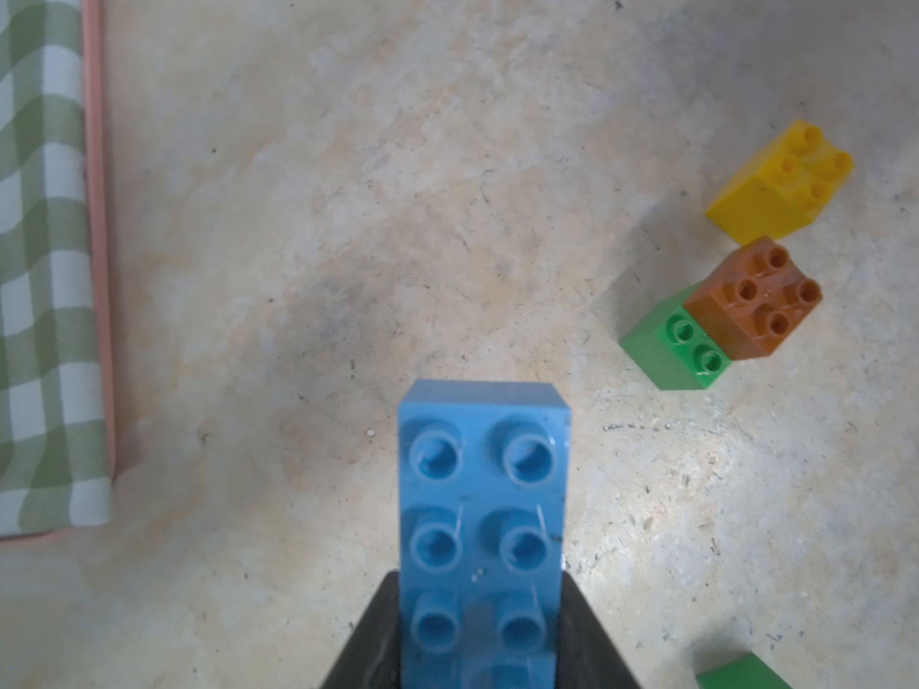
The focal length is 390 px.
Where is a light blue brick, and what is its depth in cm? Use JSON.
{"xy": [484, 437], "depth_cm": 6.5}
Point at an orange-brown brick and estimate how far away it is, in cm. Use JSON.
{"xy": [757, 296], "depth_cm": 14.0}
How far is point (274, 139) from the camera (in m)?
0.201
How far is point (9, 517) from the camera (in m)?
0.164
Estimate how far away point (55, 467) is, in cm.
16.4
